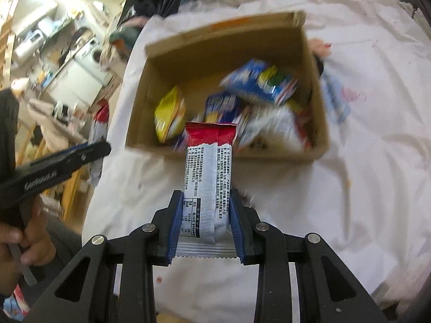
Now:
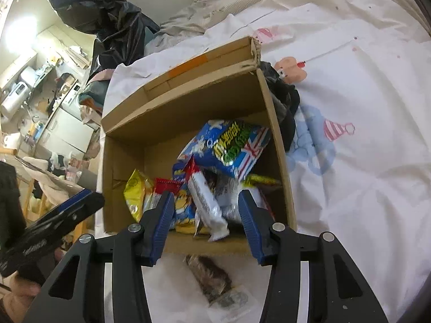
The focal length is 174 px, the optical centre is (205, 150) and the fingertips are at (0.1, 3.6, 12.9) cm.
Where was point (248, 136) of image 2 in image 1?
[284, 77]
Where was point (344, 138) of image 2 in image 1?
[358, 103]
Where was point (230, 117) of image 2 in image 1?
[270, 60]
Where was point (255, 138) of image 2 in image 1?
[290, 80]
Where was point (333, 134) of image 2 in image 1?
[348, 97]
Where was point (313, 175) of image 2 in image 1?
[331, 123]
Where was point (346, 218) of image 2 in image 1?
[359, 159]
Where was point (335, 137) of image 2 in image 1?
[350, 100]
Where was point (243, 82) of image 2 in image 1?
[289, 34]
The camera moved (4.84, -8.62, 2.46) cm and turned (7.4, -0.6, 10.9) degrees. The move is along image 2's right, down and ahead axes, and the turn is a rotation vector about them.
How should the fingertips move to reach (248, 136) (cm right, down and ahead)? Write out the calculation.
Same point in image 1: (284, 77)
Lens distortion: too large to triangulate
Estimated depth: about 21.5 cm
Right of the camera = (x - centre x) * depth / focal length = (248 - 205) * 21.5 / 174 = 5.3 cm
Down from the camera = (y - centre y) * depth / focal length = (136 - 150) * 21.5 / 174 = -1.7 cm
Offset = (right, down, depth) - fingertips = (5.3, -1.7, 21.5) - (0.1, 3.6, 12.9) = (5.2, -5.3, 8.6) cm
Between the fingers? no
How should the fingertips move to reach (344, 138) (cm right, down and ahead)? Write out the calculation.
Same point in image 1: (358, 103)
Lens distortion: too large to triangulate
Estimated depth: about 18.6 cm
Right of the camera: about 19.7 cm
Down from the camera: about -1.7 cm
Offset = (right, down, depth) - fingertips = (19.7, -1.7, 18.6) - (0.1, 3.6, 12.9) = (19.6, -5.3, 5.7) cm
Between the fingers? no
